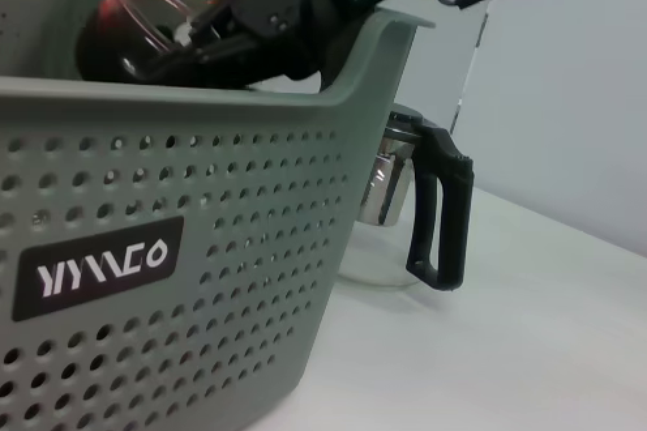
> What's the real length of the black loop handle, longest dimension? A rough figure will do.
4 inches
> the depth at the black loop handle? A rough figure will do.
21 inches
